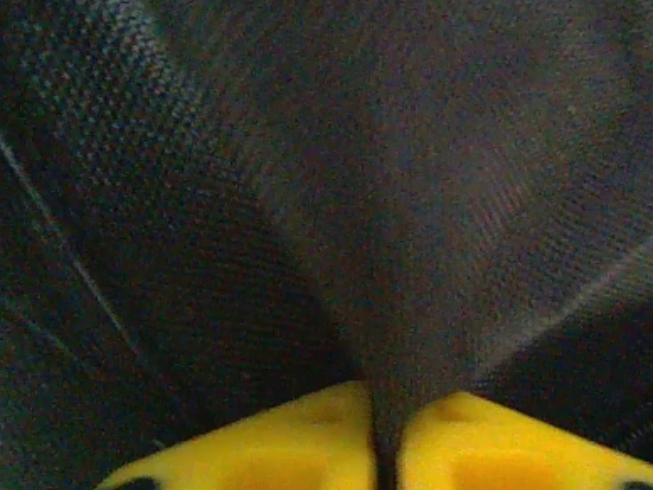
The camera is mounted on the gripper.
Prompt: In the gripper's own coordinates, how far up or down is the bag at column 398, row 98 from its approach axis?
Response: 1.6in up

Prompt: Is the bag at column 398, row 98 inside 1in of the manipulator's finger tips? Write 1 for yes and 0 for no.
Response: 0

